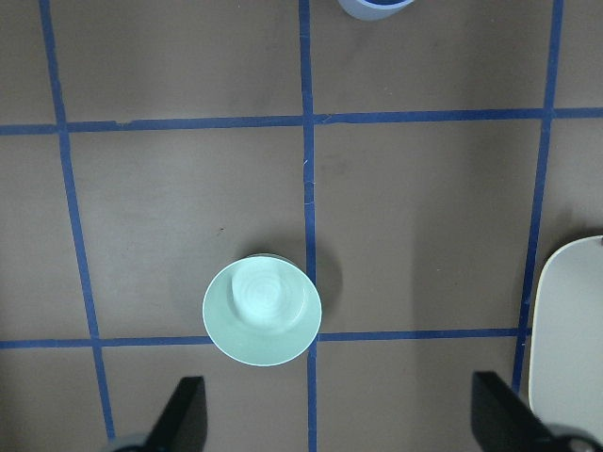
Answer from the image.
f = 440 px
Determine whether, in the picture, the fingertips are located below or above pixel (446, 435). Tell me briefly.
The fingertips appear above pixel (446, 435) in the picture.
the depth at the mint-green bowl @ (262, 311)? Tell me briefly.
Estimated at 482 mm.
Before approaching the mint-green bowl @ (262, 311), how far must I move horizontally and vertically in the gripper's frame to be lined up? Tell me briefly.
The gripper should go 58 mm left and 71 mm down.
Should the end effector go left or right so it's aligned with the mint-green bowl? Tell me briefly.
Going by the photo, left.
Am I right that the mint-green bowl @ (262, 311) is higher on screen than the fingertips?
Yes.
